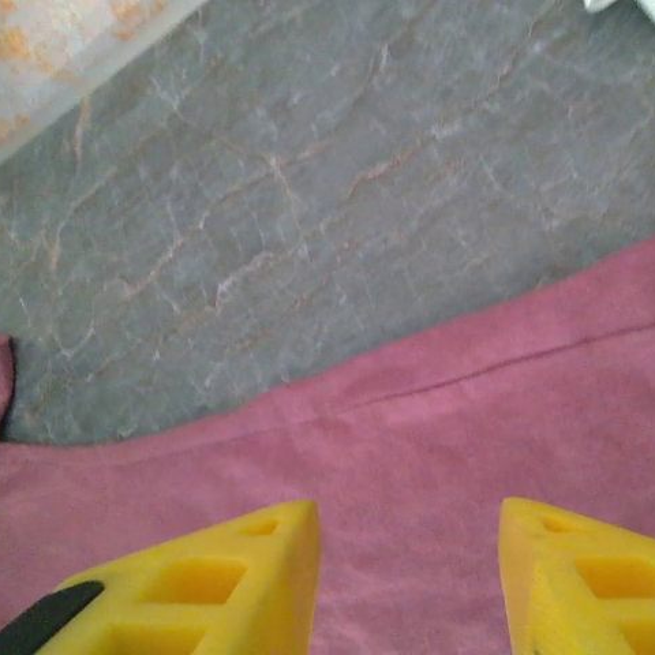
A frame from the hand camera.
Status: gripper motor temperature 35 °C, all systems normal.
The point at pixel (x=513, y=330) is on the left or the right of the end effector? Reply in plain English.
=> I'd say right.
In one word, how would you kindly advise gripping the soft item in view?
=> Gently
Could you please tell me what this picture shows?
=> A pink cloth lies on a grey marble-patterned surface, with the two yellow fingers of a gripper reaching in from the bottom edge.
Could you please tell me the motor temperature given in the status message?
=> The gripper motor temperature is 35 °C.
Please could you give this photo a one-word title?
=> Fabric
